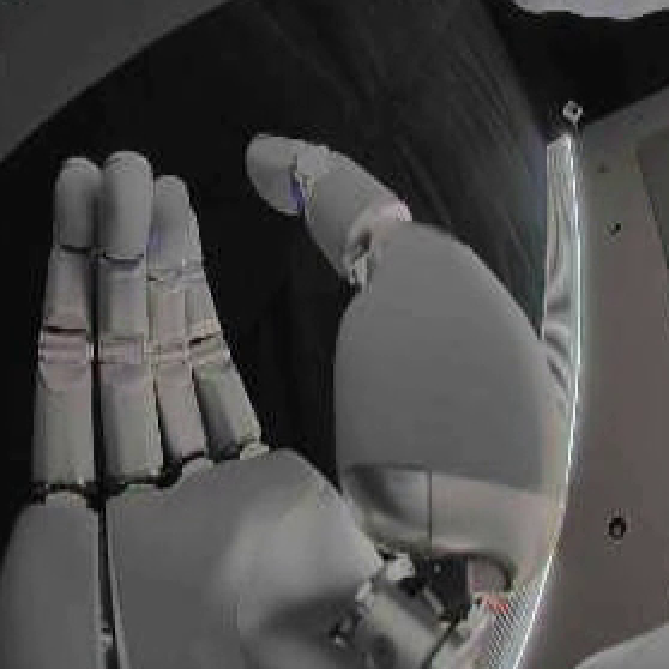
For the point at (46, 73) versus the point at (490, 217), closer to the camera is the point at (46, 73).
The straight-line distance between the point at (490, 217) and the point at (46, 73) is 1.431 meters.
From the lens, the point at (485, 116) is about 1.337 meters away.
